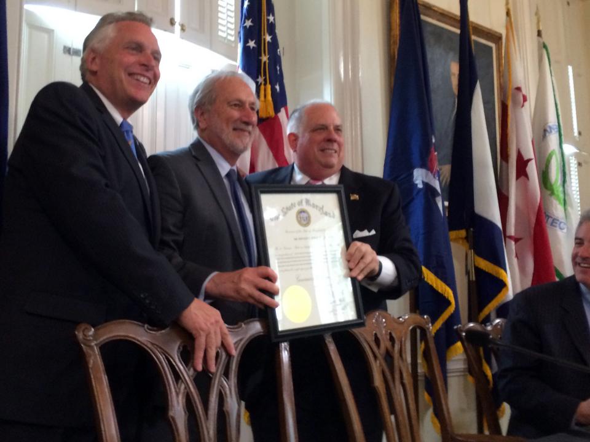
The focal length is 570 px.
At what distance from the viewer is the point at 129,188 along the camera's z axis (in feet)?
4.82

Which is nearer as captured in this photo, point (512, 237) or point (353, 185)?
point (353, 185)

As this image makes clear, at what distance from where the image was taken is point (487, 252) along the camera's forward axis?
341 cm

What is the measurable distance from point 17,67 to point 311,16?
5.90ft

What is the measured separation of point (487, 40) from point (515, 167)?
1058 mm

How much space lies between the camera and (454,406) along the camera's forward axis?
356 cm

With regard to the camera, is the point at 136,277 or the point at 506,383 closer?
the point at 136,277

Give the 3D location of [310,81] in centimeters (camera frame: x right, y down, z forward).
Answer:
(9, -81, 333)

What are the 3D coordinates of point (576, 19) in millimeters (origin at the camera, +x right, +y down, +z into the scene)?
(2842, -2030, 5777)

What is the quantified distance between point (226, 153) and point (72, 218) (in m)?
0.71

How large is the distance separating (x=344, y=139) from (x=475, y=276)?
1.16 metres

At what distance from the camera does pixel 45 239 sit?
1.31m

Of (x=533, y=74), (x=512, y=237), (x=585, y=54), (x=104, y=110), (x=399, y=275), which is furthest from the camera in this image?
(x=585, y=54)

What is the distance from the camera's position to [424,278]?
121 inches

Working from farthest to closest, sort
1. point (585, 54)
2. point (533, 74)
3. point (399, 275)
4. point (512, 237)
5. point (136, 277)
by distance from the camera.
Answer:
point (585, 54) → point (533, 74) → point (512, 237) → point (399, 275) → point (136, 277)

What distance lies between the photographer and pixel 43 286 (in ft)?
4.19

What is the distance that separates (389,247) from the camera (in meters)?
2.04

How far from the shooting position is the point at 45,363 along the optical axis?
126cm

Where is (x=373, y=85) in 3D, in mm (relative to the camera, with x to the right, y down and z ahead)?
(473, -821, 3455)

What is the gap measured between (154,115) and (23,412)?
65.3 inches

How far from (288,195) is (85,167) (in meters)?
0.50

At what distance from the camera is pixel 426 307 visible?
310 cm
